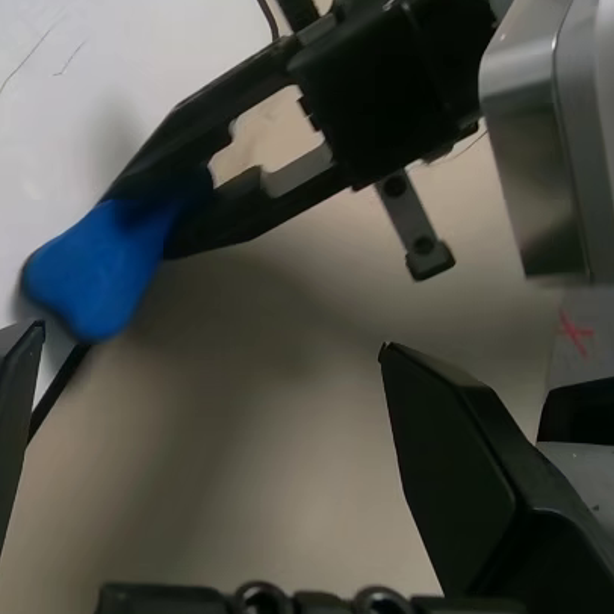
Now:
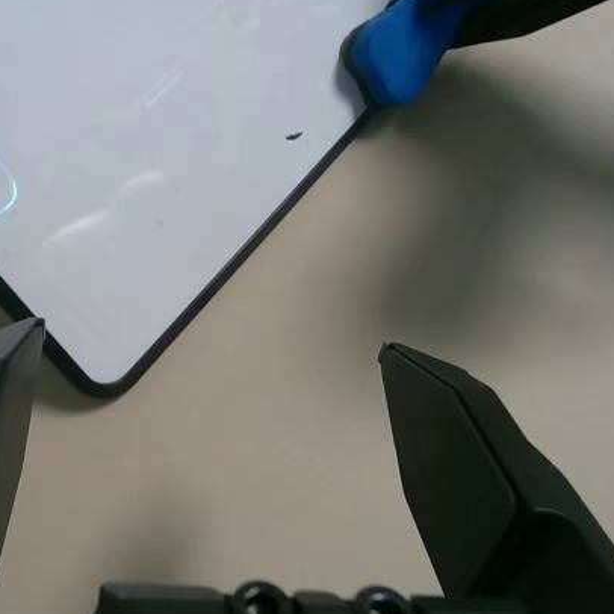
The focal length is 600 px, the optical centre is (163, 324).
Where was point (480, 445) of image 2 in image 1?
on the gripper
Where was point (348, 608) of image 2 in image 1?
on the gripper
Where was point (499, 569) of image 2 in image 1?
on the gripper
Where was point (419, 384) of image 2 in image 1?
on the gripper
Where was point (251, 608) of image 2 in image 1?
on the gripper
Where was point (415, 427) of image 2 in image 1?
on the gripper
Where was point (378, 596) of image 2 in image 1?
on the gripper
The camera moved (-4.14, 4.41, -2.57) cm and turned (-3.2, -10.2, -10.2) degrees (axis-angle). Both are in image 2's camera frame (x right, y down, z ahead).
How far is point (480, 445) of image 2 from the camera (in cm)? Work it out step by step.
Same point in image 1: it moves with the camera, so can't triangulate
Depth ~ 8.8 cm
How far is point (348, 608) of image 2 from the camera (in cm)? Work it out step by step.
Same point in image 1: it moves with the camera, so can't triangulate
Depth ~ 6.1 cm
